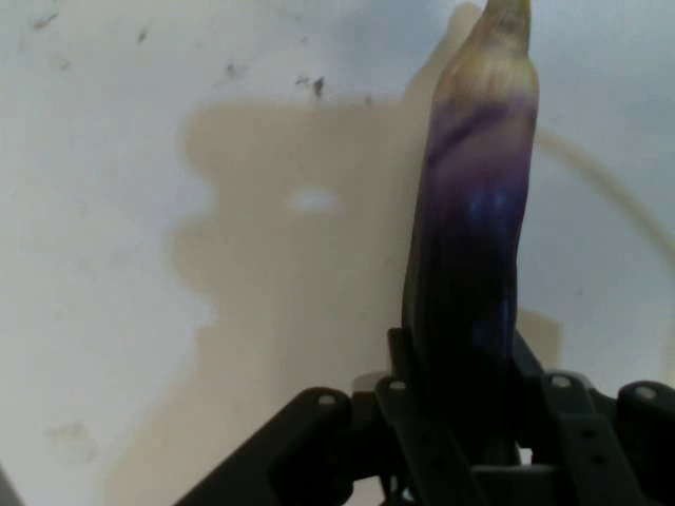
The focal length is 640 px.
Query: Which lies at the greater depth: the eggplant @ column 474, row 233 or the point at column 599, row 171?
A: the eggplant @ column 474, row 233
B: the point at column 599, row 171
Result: B: the point at column 599, row 171
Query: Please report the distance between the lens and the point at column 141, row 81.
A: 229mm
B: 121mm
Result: A: 229mm
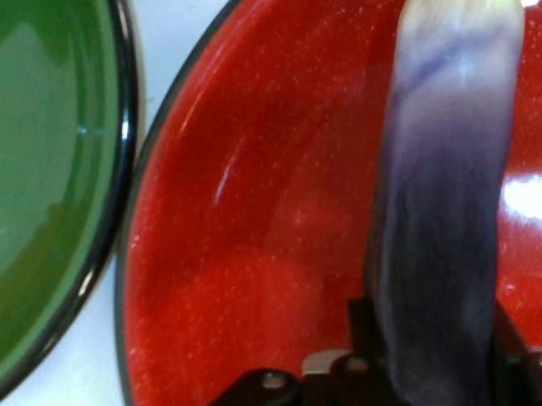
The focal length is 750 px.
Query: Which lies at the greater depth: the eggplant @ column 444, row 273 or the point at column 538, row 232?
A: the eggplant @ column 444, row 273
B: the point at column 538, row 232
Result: B: the point at column 538, row 232
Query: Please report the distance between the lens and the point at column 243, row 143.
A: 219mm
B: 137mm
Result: A: 219mm
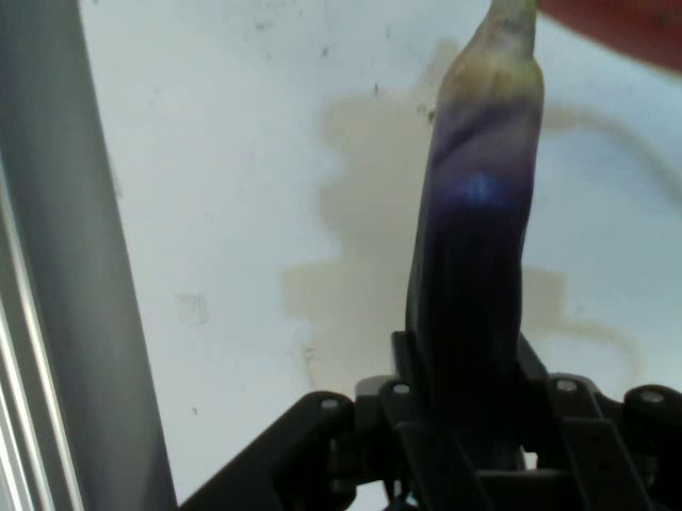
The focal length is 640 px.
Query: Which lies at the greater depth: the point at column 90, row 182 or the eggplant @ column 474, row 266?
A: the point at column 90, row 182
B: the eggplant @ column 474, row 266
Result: A: the point at column 90, row 182
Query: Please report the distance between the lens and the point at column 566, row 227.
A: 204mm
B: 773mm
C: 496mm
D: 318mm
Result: D: 318mm
